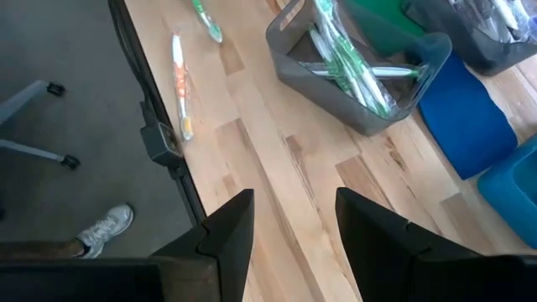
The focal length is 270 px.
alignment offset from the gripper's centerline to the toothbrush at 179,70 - Left: 6.0 inches / up: 1.0 inches
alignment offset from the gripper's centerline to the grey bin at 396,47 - Right: 6.4 inches / up: 2.3 inches
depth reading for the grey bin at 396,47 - 15.2 inches
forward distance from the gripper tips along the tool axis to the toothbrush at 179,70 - 13.0 inches
